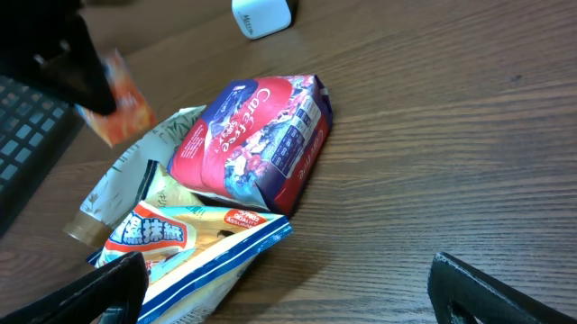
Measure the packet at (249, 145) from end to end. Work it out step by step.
Physical size ≈ 12.6 cm
Endpoints: (224, 201), (282, 77)
Size in the image = sqrt((282 - 224)^2 + (201 - 77)^2) = 137 px
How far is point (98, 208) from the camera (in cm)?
31.6
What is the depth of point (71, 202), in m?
0.449
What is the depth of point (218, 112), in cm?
28.7
